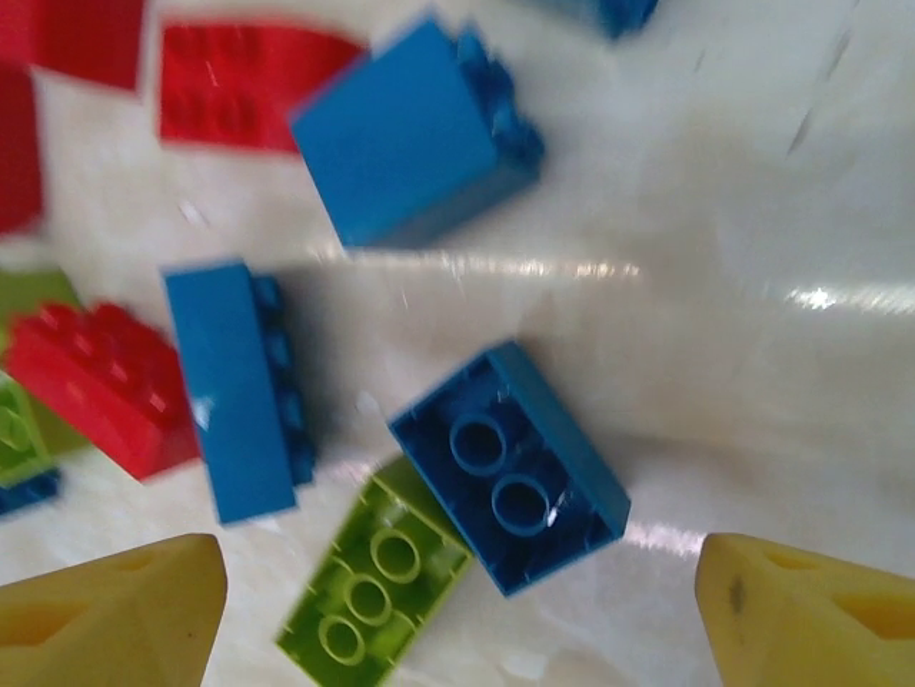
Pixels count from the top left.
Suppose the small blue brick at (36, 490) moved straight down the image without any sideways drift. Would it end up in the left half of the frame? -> Yes.
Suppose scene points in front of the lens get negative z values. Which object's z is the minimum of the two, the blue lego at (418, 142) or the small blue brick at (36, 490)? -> The small blue brick.
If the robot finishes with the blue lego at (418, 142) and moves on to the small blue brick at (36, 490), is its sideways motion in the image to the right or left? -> Left.
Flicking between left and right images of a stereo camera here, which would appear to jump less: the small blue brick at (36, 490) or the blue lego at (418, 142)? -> The small blue brick.
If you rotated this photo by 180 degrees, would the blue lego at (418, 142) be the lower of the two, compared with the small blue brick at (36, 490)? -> Yes.
